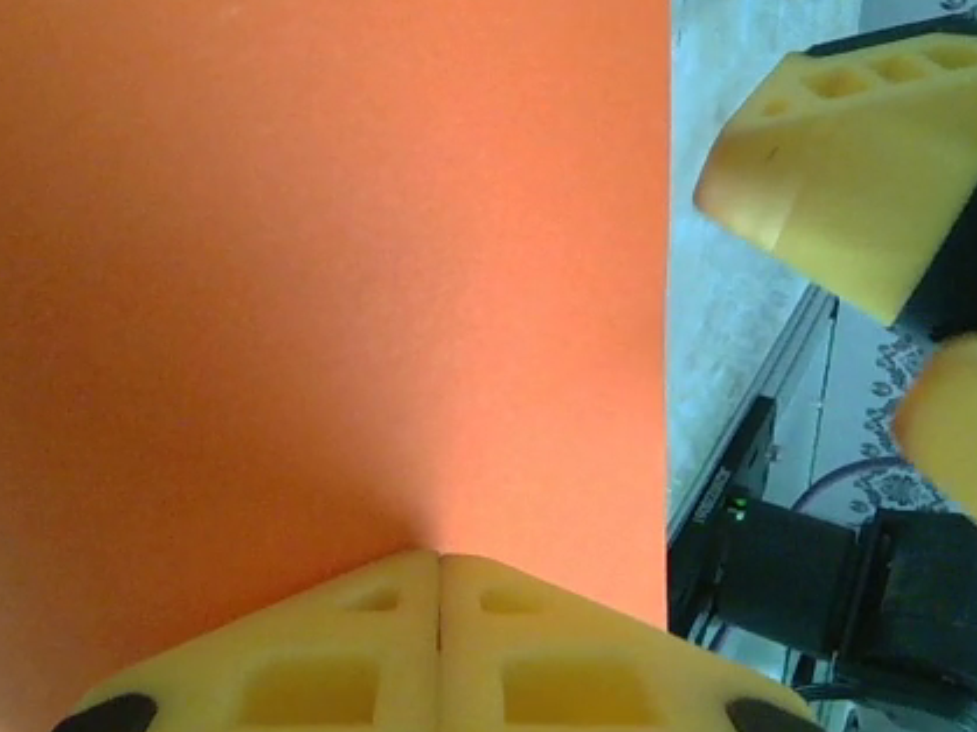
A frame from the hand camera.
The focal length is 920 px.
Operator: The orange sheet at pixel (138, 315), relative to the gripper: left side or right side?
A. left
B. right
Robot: A
